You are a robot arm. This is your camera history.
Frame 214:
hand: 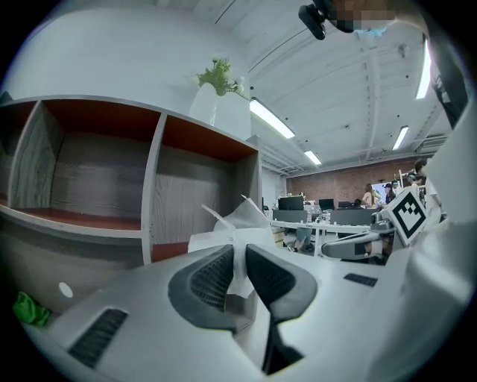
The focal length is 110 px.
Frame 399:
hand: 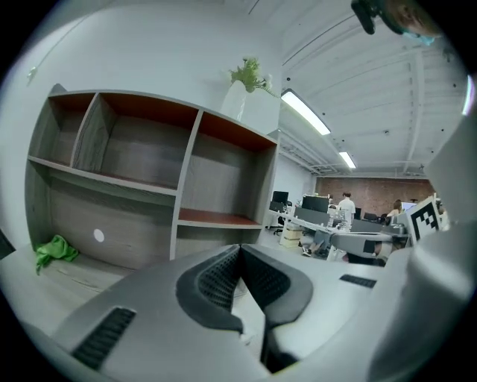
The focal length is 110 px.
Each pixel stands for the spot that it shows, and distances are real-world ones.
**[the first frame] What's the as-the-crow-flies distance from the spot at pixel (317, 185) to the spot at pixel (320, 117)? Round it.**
The actual distance between the spot at pixel (317, 185) and the spot at pixel (320, 117) is close to 3.1 m.

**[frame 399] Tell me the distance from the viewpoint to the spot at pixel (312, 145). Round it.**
The spot at pixel (312, 145) sits 2.8 m from the camera.

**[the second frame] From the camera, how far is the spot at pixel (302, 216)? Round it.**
The spot at pixel (302, 216) has a depth from the camera of 2.1 m.

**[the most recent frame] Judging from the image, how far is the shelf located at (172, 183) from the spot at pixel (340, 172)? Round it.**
The actual distance between the shelf located at (172, 183) and the spot at pixel (340, 172) is close to 5.3 m.

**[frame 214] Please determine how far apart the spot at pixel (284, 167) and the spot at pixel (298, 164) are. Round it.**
The distance separating the spot at pixel (284, 167) and the spot at pixel (298, 164) is roughly 0.6 m.

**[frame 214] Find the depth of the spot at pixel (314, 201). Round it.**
Measured from the camera, the spot at pixel (314, 201) is 2.8 m away.

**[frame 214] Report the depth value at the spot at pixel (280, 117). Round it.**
The range from the camera to the spot at pixel (280, 117) is 2.0 m.

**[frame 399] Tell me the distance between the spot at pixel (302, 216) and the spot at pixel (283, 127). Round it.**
From the spot at pixel (302, 216) to the spot at pixel (283, 127) it is 2.1 m.

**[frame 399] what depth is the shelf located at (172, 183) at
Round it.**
The range from the camera to the shelf located at (172, 183) is 0.3 m.

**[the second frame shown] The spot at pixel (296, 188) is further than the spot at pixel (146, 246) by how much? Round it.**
How much farther the spot at pixel (296, 188) is than the spot at pixel (146, 246) from the camera: 3.7 m.

